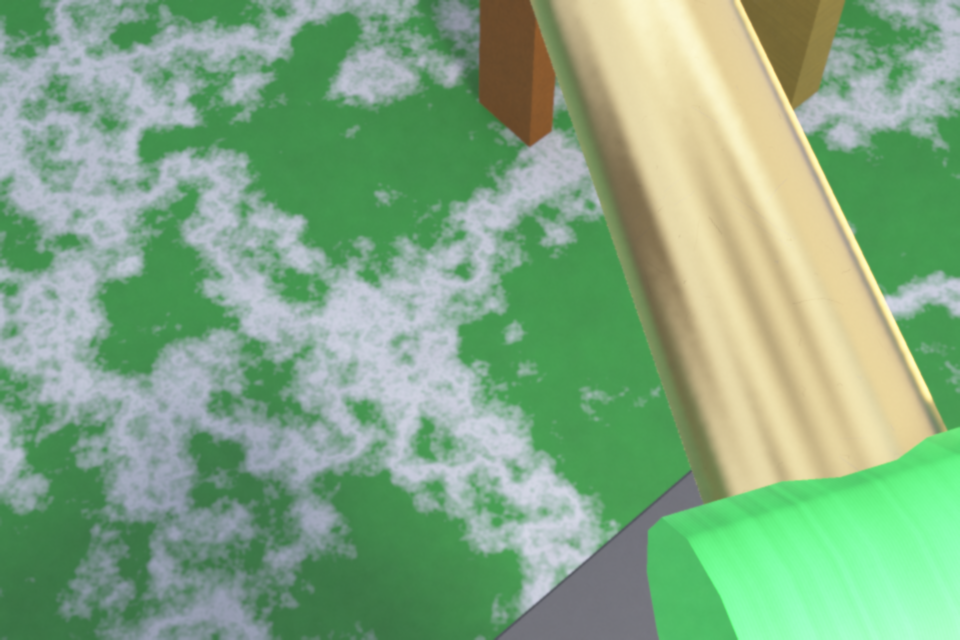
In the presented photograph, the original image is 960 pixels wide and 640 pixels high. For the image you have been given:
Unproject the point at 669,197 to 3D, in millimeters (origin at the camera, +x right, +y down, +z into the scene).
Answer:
(44, -28, 374)

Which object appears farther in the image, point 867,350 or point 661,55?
point 661,55

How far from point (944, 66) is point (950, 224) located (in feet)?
0.83

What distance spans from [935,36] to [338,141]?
32.08 inches

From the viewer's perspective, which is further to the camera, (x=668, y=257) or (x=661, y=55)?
(x=661, y=55)

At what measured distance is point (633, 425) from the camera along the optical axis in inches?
74.29

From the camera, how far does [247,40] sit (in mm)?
2170

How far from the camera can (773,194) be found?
36.6 cm

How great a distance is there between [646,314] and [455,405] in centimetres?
153.0

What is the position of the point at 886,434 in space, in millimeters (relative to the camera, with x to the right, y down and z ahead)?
(81, 23, 320)

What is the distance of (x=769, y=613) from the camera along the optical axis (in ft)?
0.94

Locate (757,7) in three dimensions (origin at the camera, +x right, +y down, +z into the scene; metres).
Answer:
(0.347, -0.390, 2.020)

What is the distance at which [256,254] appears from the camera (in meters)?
2.00

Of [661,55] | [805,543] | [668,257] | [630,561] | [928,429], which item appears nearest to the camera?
[805,543]

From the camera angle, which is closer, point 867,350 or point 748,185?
point 867,350

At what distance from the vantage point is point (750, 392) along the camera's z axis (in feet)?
1.10

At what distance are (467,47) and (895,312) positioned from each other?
2.174 feet

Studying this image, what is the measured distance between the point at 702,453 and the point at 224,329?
5.397ft

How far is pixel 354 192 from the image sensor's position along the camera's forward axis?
2049 mm

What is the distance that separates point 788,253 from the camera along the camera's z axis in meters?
0.35

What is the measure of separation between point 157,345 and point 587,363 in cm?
51.5

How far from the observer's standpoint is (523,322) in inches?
76.98

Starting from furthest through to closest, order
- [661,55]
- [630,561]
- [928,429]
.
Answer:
1. [630,561]
2. [661,55]
3. [928,429]
